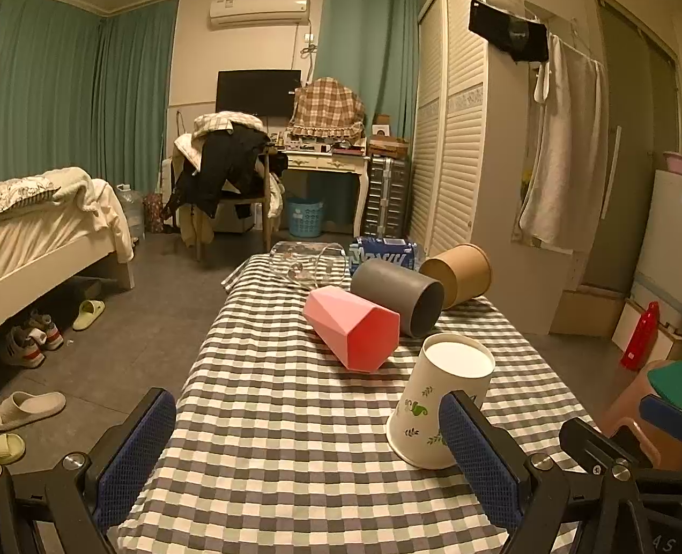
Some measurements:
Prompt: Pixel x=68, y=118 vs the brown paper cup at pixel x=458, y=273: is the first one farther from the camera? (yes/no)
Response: yes

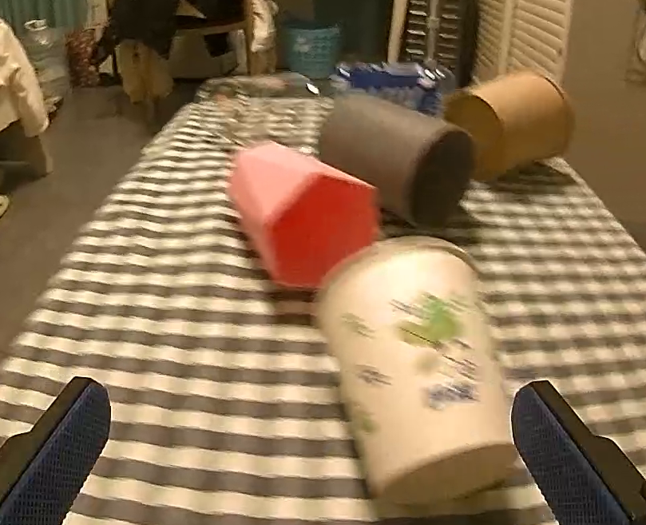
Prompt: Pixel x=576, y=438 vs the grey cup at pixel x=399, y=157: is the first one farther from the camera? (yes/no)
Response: no

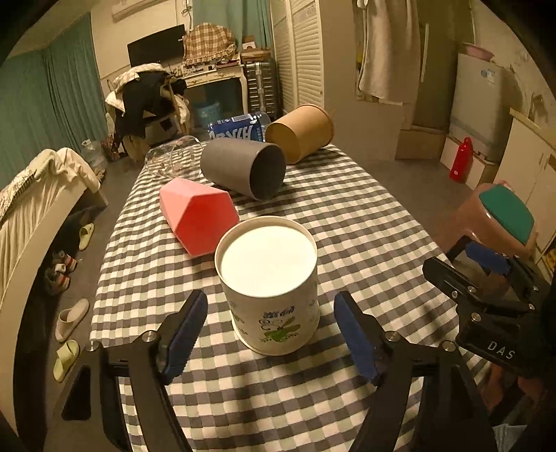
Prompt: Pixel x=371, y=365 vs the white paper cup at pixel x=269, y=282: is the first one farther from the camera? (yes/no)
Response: no

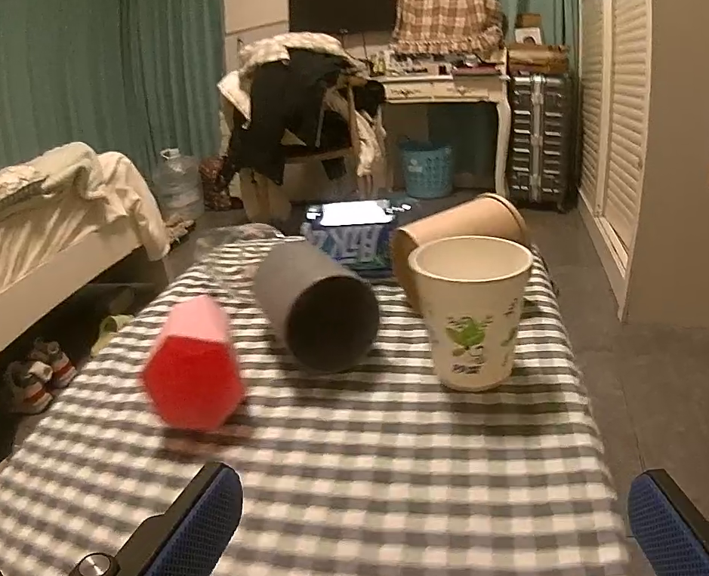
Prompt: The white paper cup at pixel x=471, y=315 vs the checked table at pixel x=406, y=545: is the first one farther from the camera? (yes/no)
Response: yes

